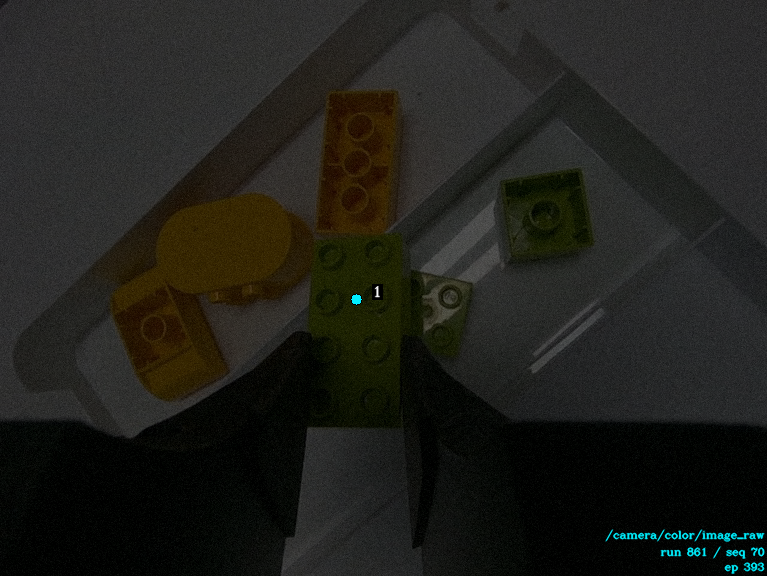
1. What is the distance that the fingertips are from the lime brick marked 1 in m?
0.015 m
